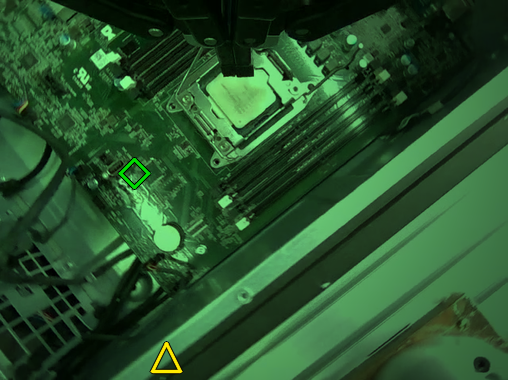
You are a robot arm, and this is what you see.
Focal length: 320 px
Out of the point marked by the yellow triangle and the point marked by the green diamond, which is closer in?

point marked by the yellow triangle

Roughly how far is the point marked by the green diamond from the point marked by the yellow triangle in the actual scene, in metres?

0.177

